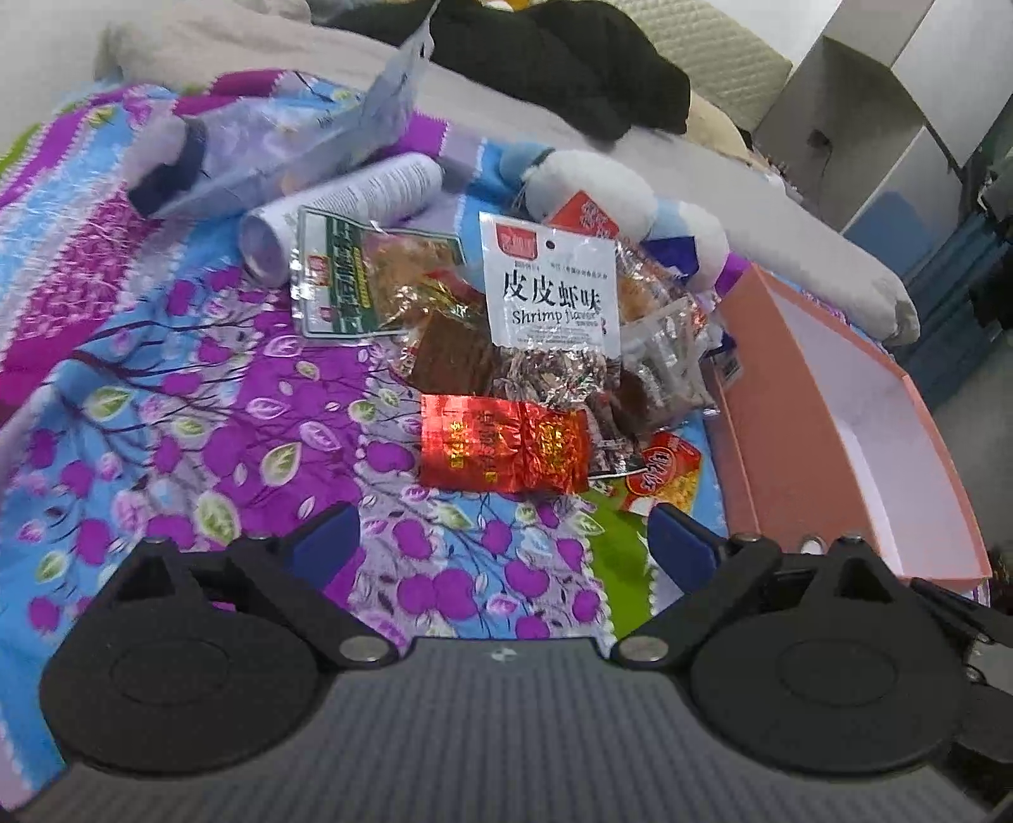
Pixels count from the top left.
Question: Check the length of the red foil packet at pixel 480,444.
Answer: Approx. 10.2 cm.

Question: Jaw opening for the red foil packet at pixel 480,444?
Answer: Approx. 5.4 cm.

